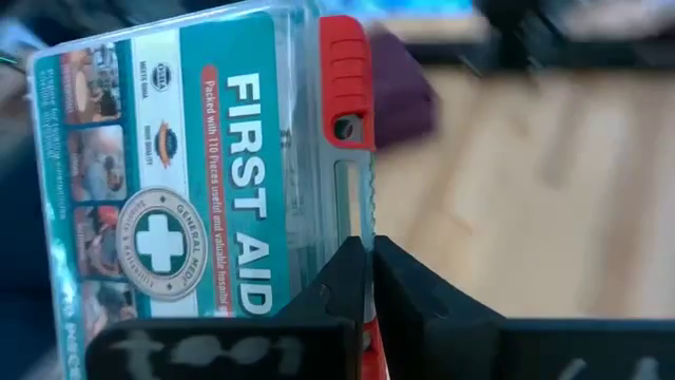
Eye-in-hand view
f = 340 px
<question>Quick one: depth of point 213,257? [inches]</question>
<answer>5 in</answer>
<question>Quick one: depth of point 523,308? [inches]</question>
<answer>14 in</answer>
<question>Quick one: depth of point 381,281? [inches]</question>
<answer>3 in</answer>
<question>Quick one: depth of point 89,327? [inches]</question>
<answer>5 in</answer>
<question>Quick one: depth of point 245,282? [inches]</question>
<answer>4 in</answer>
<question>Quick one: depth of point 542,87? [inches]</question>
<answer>20 in</answer>
